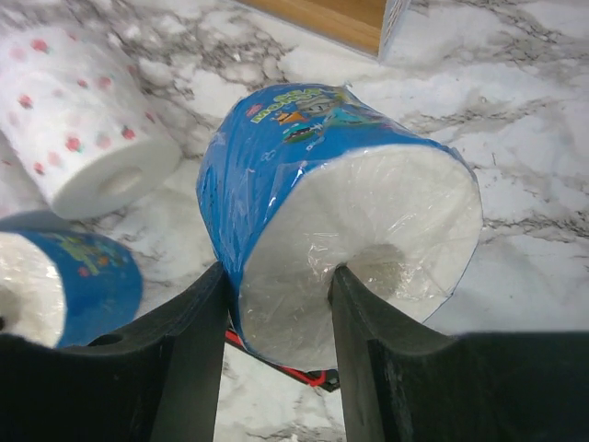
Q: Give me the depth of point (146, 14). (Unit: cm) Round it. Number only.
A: 36
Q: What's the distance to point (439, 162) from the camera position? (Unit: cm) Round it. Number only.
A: 12
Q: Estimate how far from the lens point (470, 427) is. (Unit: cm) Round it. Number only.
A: 4
